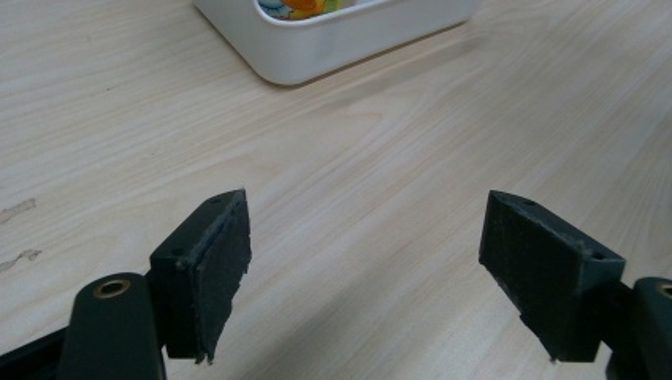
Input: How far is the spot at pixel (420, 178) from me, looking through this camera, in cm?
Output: That's 19.9 centimetres.
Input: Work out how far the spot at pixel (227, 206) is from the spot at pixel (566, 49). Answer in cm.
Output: 34.4 centimetres or so.
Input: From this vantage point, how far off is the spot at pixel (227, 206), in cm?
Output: About 8.6 centimetres.
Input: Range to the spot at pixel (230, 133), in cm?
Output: Somewhere near 19.6 centimetres.
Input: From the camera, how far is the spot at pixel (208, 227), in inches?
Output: 3.0 inches or so.
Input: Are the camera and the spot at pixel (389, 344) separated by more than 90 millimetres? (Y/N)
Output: Y
